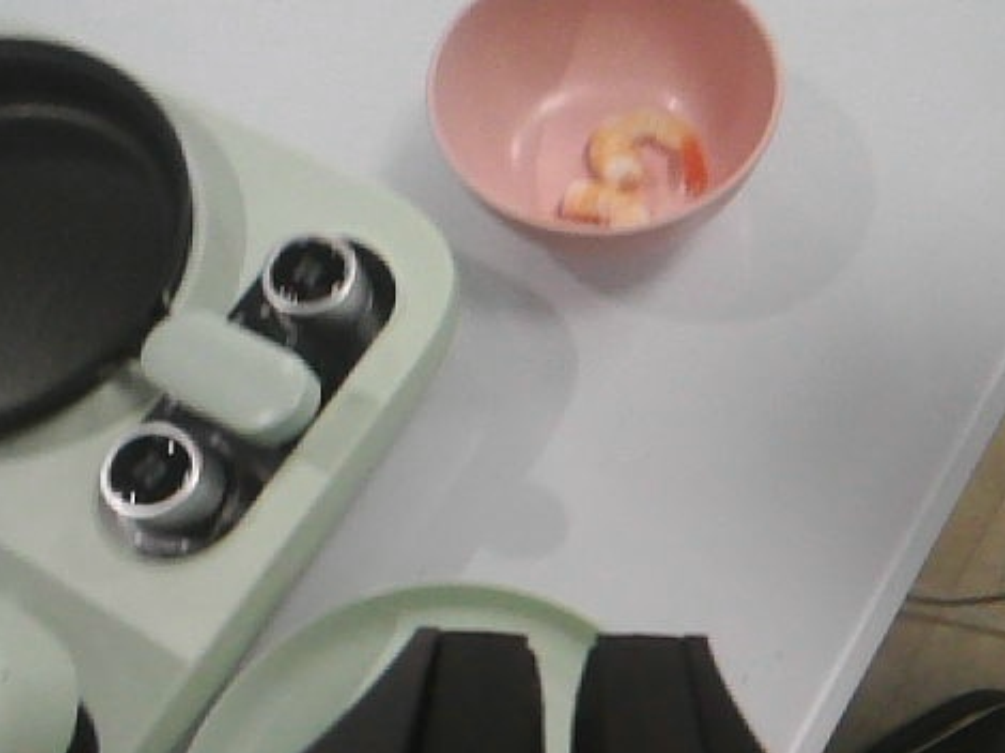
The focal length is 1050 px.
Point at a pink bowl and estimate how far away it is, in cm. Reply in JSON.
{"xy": [529, 73], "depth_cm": 44.1}
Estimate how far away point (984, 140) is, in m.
0.446
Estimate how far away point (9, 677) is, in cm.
26.1
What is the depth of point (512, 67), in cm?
43.5
